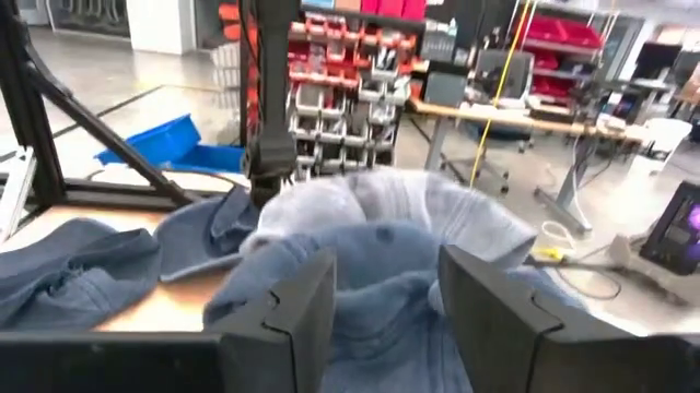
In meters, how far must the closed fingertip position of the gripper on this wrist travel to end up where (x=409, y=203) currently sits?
0.152

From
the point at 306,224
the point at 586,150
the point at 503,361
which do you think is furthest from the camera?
the point at 586,150

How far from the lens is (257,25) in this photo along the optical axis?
1.663ft

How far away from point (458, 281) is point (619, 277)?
276.3cm

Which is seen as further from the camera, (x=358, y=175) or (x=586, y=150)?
(x=586, y=150)

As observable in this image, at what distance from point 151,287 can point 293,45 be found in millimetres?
2008

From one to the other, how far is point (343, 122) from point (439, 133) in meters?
0.846

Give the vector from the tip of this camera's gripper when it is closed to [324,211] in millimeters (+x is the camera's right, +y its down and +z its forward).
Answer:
(-30, -10, 137)

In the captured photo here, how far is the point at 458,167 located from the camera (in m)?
3.500

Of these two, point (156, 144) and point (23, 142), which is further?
point (156, 144)

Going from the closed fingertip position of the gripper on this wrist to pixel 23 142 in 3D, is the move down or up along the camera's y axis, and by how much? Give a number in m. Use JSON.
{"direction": "up", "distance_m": 0.109}

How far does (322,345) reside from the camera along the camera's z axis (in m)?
0.084

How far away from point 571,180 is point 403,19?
73.66 inches

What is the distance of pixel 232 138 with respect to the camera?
285.0cm

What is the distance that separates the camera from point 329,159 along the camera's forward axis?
7.942 ft

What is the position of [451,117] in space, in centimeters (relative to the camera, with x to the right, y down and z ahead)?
(68.3, -56.3, 242.5)

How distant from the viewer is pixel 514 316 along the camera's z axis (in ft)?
0.211

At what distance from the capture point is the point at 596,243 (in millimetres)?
2529

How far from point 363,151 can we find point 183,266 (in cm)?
197.3

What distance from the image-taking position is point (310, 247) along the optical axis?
0.213 meters

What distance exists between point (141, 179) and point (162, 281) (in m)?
0.320

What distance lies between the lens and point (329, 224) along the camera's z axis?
238mm

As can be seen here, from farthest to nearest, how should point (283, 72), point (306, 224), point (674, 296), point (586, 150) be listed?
point (586, 150)
point (674, 296)
point (283, 72)
point (306, 224)

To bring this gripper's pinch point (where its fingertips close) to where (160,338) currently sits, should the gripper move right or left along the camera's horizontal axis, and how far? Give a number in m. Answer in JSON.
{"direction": "left", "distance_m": 0.030}

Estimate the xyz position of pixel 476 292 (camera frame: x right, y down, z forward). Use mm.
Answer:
(28, 21, 79)

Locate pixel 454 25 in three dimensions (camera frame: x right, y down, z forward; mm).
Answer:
(1347, -2285, 4610)

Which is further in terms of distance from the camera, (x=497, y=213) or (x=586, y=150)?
(x=586, y=150)
